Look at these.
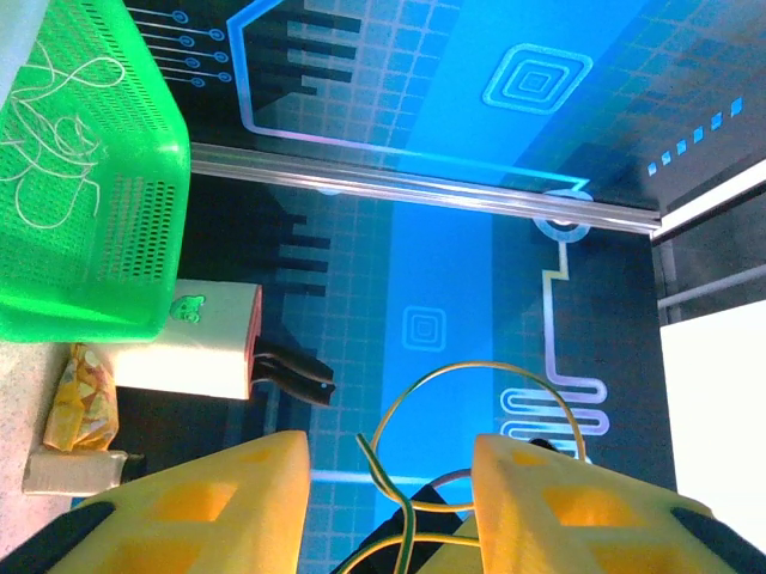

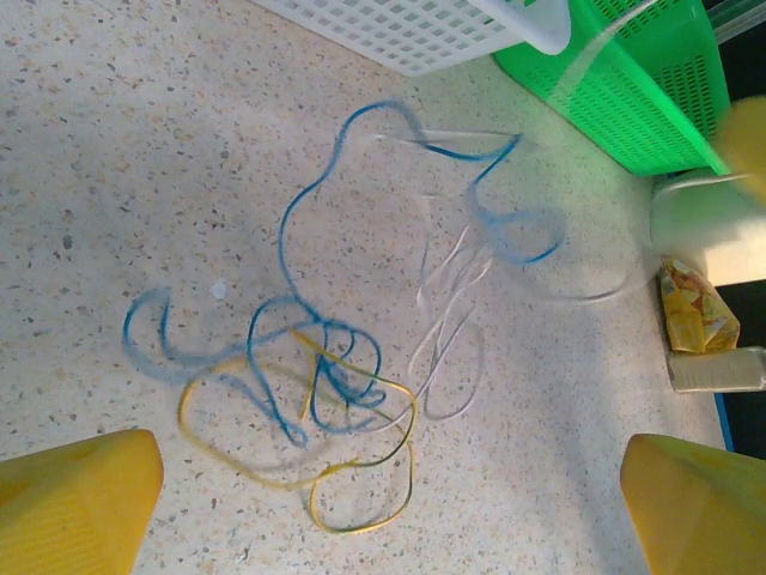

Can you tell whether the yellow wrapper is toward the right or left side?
Right
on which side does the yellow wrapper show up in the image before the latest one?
Left
